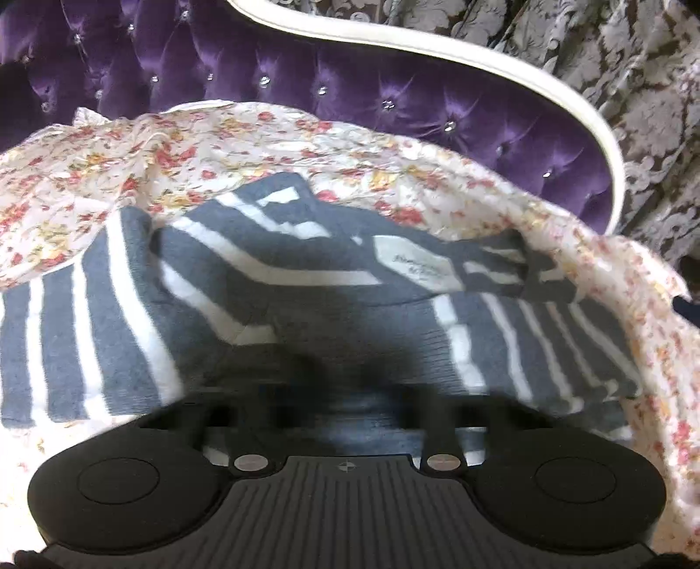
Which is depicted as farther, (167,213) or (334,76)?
(334,76)

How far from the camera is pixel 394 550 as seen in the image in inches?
1.53

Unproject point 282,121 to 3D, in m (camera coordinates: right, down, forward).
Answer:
(-0.089, -0.238, 0.406)

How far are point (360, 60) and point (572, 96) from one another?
36.0cm

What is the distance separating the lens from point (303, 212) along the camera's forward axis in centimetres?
24.3

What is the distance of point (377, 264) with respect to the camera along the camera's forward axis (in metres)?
0.223

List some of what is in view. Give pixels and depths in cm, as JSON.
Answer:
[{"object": "floral sheet", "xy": [437, 184], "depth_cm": 36.2}, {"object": "grey-and-white striped knit garment", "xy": [306, 272], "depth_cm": 20.3}]

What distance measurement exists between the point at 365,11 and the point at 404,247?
42.5cm

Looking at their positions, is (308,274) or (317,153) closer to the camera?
(308,274)

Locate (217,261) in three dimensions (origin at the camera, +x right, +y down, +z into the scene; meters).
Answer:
(-0.080, -0.019, 0.192)

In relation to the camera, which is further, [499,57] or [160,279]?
[499,57]

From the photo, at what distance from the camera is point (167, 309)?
0.502 ft

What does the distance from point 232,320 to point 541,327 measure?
0.216 m

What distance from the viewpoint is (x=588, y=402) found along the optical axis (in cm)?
17.4

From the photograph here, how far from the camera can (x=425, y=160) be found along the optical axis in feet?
1.381

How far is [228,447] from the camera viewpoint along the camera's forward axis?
6.5 centimetres

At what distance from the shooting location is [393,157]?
40.2 cm
